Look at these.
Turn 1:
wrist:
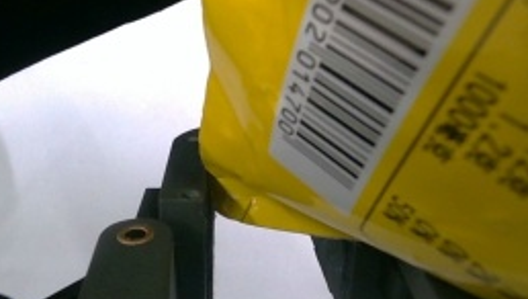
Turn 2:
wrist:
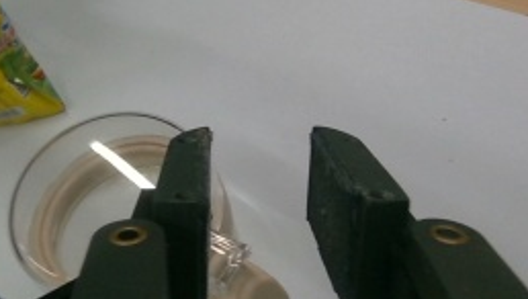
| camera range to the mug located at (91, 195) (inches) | 7.5 |
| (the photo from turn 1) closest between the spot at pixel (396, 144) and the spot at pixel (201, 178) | spot at pixel (396, 144) |
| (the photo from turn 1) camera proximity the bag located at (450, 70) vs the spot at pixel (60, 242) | bag located at (450, 70) |
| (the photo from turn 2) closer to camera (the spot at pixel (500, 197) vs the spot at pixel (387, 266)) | spot at pixel (387, 266) |
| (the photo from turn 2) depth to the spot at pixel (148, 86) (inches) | 13.9 |
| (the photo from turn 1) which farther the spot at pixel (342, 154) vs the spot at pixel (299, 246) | spot at pixel (299, 246) |
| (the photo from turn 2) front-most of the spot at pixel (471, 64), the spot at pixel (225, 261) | spot at pixel (225, 261) |
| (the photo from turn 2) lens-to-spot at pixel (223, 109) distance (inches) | 12.9 |
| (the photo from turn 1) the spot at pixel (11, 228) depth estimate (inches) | 10.2 |
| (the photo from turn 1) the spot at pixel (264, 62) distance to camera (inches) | 2.5 |
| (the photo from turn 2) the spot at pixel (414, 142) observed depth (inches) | 11.4 |
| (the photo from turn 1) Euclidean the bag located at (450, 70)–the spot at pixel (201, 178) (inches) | 2.0 |
